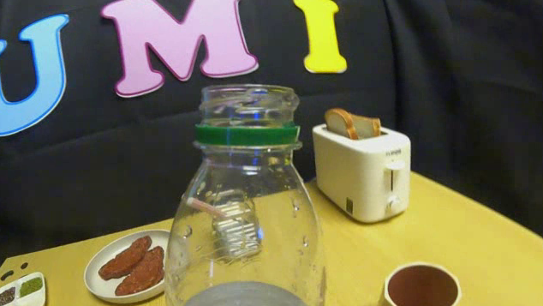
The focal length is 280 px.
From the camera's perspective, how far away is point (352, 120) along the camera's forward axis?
506mm

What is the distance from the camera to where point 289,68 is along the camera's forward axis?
76.2 centimetres

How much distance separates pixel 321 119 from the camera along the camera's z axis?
829 millimetres

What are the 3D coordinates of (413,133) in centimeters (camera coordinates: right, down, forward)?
(56.3, -11.2, 102.4)

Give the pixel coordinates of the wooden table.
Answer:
[515,267]

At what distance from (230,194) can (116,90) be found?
2.049ft

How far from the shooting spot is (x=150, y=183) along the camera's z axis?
24.83 inches

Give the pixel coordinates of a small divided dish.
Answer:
[18, 300]

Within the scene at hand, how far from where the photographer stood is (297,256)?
8.4 centimetres

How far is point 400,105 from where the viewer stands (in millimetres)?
1028

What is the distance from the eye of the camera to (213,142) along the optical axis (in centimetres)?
8.5

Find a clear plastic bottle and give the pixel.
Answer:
(245,242)

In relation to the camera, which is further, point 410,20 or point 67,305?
point 410,20

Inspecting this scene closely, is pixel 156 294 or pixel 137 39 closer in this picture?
pixel 156 294

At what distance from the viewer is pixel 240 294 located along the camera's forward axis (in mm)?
76

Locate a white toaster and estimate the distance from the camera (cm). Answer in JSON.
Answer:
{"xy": [363, 169], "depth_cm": 45.3}

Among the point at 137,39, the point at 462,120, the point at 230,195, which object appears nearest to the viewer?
the point at 230,195

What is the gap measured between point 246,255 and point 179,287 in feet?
0.094

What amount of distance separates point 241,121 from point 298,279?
0.060 m

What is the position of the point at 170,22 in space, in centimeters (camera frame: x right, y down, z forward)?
(-23.7, -38.8, 60.4)

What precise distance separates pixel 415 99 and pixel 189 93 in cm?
82.9
